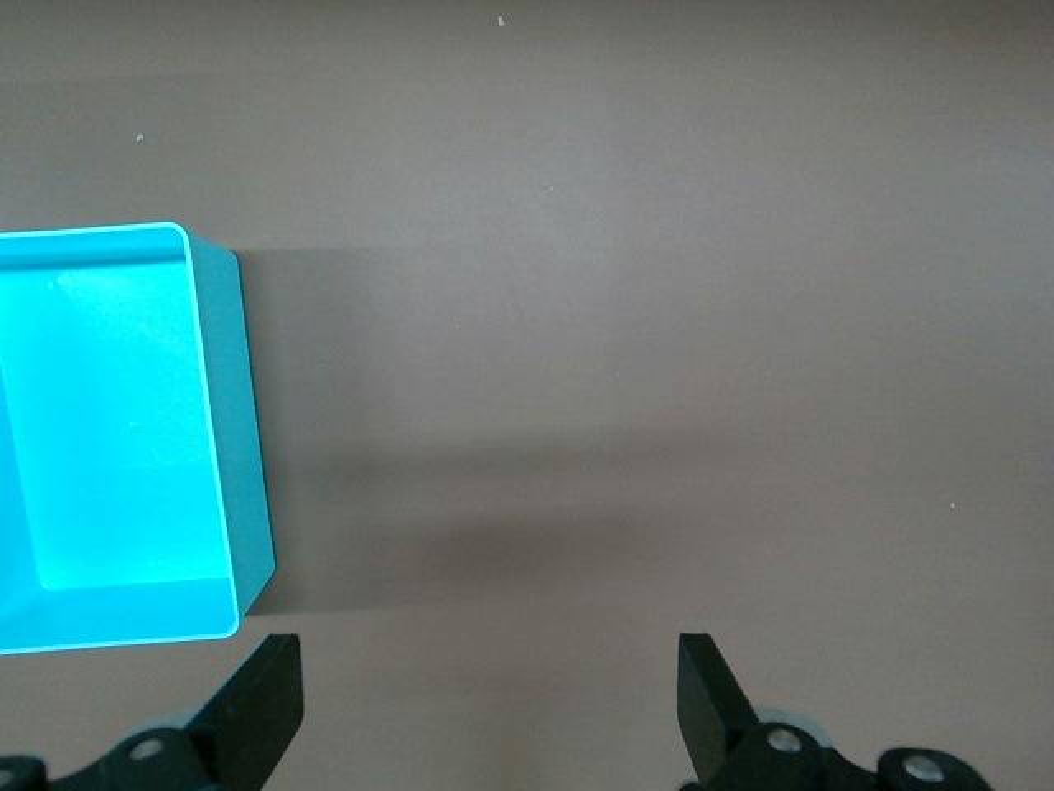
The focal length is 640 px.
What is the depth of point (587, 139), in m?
0.53
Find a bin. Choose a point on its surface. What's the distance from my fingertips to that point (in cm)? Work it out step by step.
Where the fingertips would meet: at (492, 644), depth: about 16.4 cm
Bin: at (233, 429), depth: about 51.2 cm
Ahead = object depth - fingertip depth = 51.2 - 16.4 = 34.8 cm
Right of the fingertips: about -23.0 cm
Down from the fingertips: about -4.1 cm
Straight-line distance = sqrt(ahead^2 + right^2 + down^2) = sqrt(34.8^2 + (-23.0)^2 + (-4.1)^2) = 41.9 cm
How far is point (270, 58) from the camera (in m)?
0.52
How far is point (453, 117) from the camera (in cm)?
52.7
